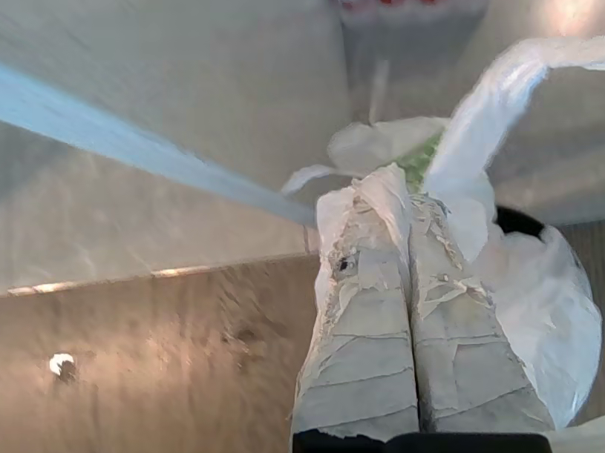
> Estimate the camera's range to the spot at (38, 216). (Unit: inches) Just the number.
40.1
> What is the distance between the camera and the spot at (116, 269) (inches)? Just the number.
37.1
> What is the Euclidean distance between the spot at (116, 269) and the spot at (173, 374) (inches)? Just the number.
9.1
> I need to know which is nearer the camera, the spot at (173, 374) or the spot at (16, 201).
spot at (173, 374)
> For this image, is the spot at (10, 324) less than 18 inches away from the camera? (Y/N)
N
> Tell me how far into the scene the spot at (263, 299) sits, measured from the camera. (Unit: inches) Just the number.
33.1
